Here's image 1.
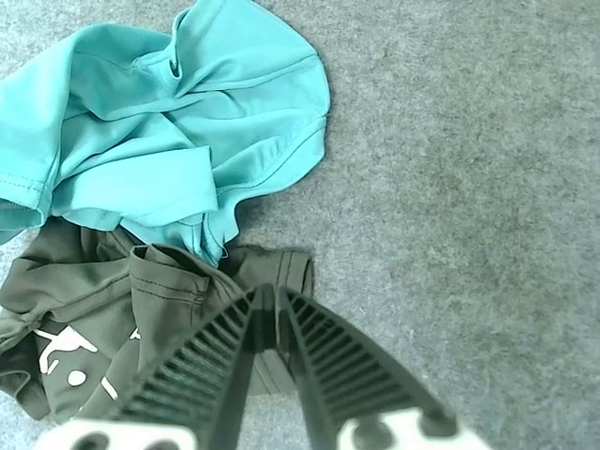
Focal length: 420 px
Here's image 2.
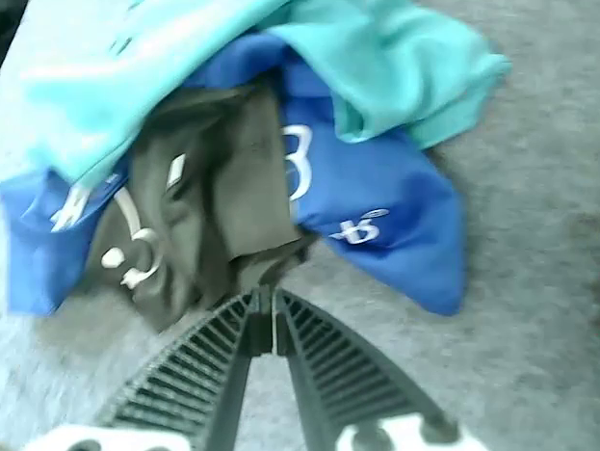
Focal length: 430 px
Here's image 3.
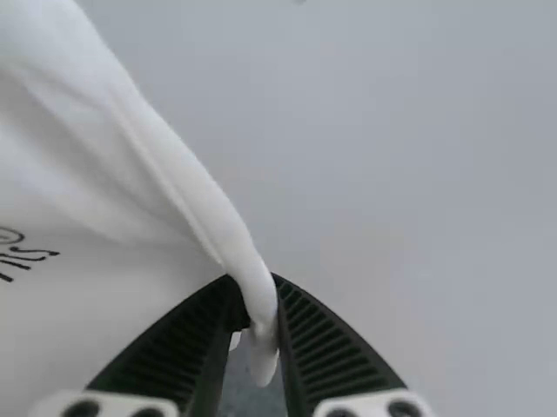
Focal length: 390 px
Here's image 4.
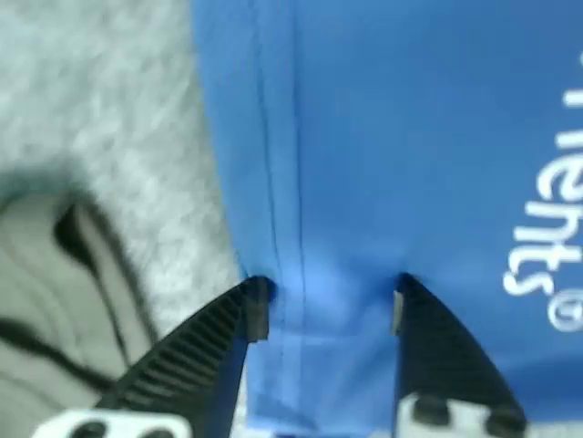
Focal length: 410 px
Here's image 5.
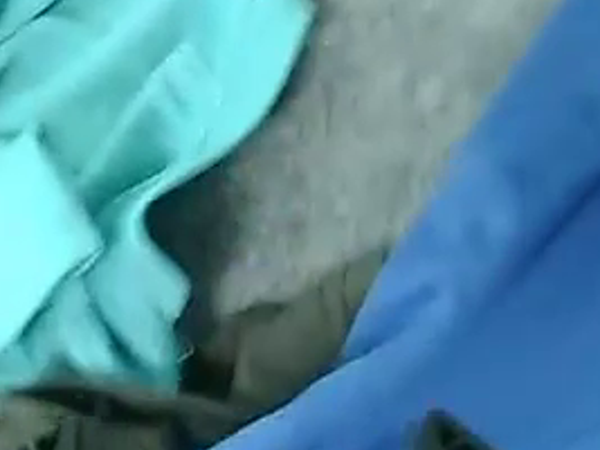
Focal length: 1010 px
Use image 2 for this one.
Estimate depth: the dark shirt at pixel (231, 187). Relative to the camera, the dark shirt at pixel (231, 187) sits at a depth of 24.9 centimetres.
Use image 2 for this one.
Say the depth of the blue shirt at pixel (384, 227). In camera coordinates, the blue shirt at pixel (384, 227) has a depth of 25.2 centimetres.
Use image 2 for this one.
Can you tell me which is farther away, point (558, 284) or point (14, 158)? Of point (558, 284) and point (14, 158), the one sitting further away is point (14, 158).
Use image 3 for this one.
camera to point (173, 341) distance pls In camera coordinates, point (173, 341) has a depth of 9.2 centimetres.
